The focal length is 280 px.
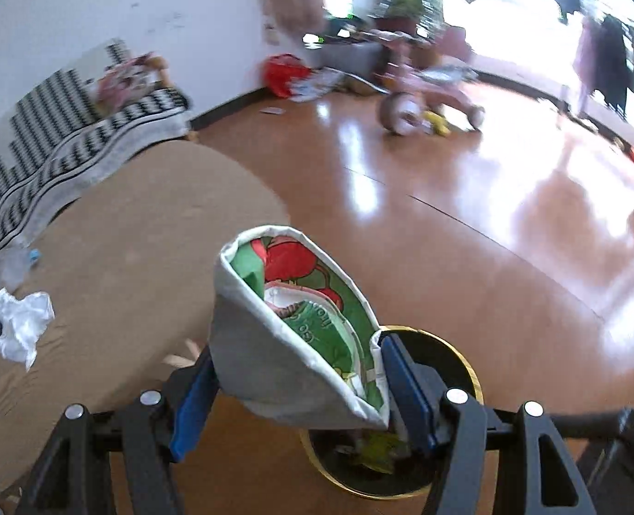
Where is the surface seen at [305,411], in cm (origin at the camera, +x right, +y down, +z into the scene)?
(-0.3, 4.9, 8.0)

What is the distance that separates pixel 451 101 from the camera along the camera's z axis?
4.050 feet

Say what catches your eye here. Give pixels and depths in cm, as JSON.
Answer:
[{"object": "pink tricycle", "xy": [432, 94], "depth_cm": 119.1}, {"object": "red bag", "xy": [280, 71], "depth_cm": 179.0}, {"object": "folded snack wrapper", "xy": [298, 338], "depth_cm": 7.8}, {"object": "glossy wooden floor", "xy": [487, 200], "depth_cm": 90.6}]

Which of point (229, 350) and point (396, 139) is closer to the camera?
point (229, 350)

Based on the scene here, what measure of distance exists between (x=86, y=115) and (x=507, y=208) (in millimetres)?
1995

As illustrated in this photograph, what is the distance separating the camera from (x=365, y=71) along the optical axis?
190.8cm

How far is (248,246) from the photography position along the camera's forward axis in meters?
0.094

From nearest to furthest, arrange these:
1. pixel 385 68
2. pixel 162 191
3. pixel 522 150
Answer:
pixel 162 191
pixel 522 150
pixel 385 68

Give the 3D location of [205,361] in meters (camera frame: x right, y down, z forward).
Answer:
(-0.039, 0.036, 0.088)

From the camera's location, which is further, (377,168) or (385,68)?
(385,68)

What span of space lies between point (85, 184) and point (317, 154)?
1011 mm

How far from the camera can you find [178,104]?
3.117 ft

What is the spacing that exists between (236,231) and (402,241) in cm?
64.4

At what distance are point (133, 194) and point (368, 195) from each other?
0.779 m

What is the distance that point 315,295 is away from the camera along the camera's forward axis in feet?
0.376

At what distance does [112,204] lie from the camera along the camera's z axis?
392 millimetres

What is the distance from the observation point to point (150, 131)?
2.955 feet

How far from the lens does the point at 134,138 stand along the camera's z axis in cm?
86.4
